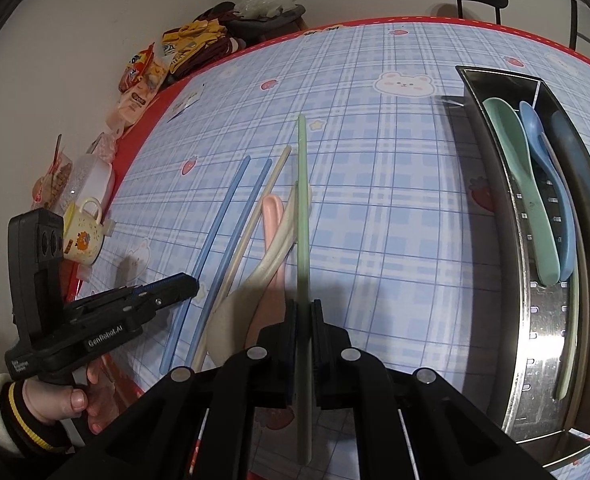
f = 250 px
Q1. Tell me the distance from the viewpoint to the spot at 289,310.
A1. About 113 millimetres

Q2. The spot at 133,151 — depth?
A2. About 449 millimetres

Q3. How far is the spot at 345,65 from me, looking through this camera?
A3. About 253 millimetres

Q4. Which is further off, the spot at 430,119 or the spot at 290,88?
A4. The spot at 290,88

